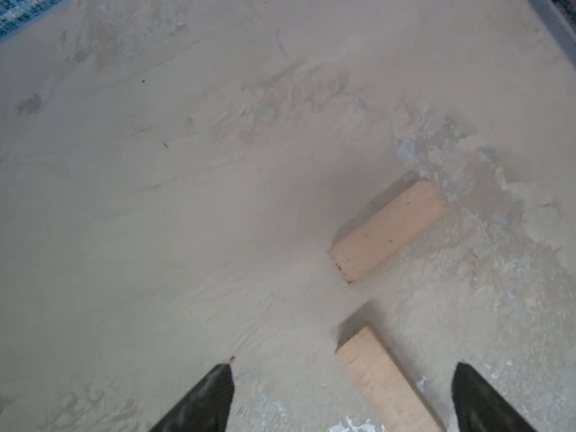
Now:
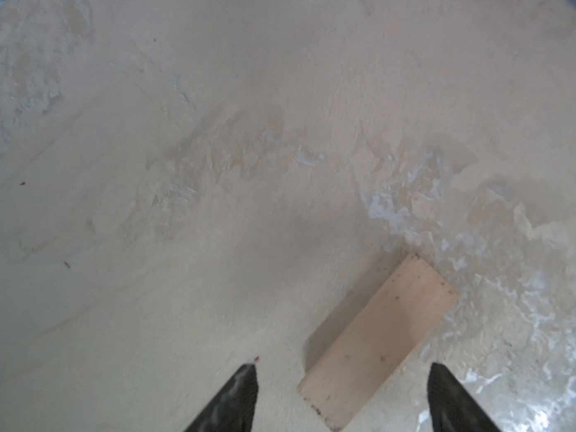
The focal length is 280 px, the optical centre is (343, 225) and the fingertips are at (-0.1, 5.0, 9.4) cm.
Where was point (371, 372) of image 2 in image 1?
[381, 248]
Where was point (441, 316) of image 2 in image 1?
[434, 224]
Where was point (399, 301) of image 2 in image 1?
[409, 206]
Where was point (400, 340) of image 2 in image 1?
[404, 231]
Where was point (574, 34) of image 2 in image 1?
[557, 65]
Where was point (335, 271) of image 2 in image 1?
[365, 185]
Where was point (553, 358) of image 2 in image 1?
[503, 270]
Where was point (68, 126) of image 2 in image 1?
[186, 48]
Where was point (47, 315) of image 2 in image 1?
[143, 178]
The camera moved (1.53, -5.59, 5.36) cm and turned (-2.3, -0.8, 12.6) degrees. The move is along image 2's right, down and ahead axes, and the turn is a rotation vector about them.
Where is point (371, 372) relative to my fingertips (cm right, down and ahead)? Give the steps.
Same point in image 1: (381, 248)
Lens distortion: small
With the camera's turn undone = (381, 248) rotated by (2.3, 0.8, -12.6) degrees = (388, 228)
Parallax in y = 228 - 372 = -144 px
Pixels from centre = 228 - 225 = 3 px
Depth = (focal length * move down - pixels from centre * move ahead) / parallax = (280 * (-5.59) - 3 * 5.36) / (-144) = (-1565.2 - 16.08) / (-144) = -1581.28 / (-144) = 11.0 cm
Right of the camera ~ 1.1 cm
Down from the camera ~ 5.4 cm
Offset = (right, down, depth) - fingertips = (1.1, 5.4, 11.0) - (-0.1, 5.0, 9.4) = (1.2, 0.4, 1.6) cm
Would the fingertips close on that exact spot? maybe
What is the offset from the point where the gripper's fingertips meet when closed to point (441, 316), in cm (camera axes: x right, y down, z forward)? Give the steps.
Same point in image 1: (434, 224)
Lens distortion: small
With the camera's turn undone = (434, 224) rotated by (2.3, 0.8, -12.6) degrees = (435, 192)
Parallax in y = 192 - 316 = -124 px
Pixels from centre = 192 - 225 = -33 px
Depth = (focal length * move down - pixels from centre * move ahead) / parallax = (280 * (-5.59) - (-33) * 5.36) / (-124) = (-1565.2 - (-176.88)) / (-124) = -1388.32 / (-124) = 11.2 cm
Right of the camera ~ 3.9 cm
Down from the camera ~ 3.4 cm
Offset = (right, down, depth) - fingertips = (3.9, 3.4, 11.2) - (-0.1, 5.0, 9.4) = (4.0, -1.6, 1.8) cm
Would the fingertips close on that exact spot? no
